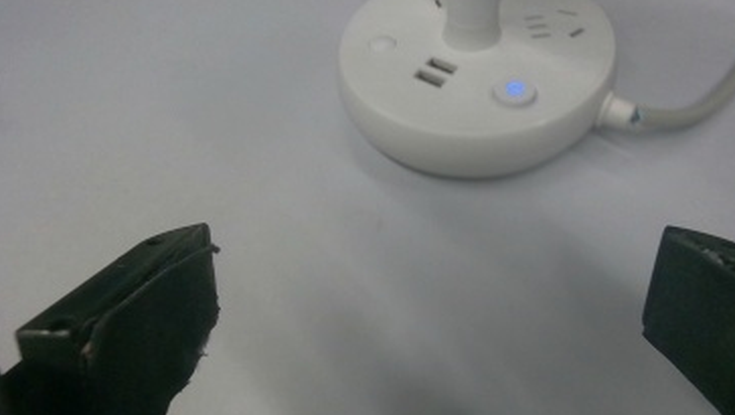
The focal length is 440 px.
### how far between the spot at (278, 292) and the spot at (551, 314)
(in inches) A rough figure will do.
4 inches.

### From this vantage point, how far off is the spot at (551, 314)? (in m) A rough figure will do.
0.15 metres.

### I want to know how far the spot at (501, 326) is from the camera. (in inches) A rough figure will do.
6 inches.

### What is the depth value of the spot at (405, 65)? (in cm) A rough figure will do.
18 centimetres.

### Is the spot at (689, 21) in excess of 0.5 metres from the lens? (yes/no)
No.

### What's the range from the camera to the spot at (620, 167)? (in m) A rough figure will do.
0.17 metres.

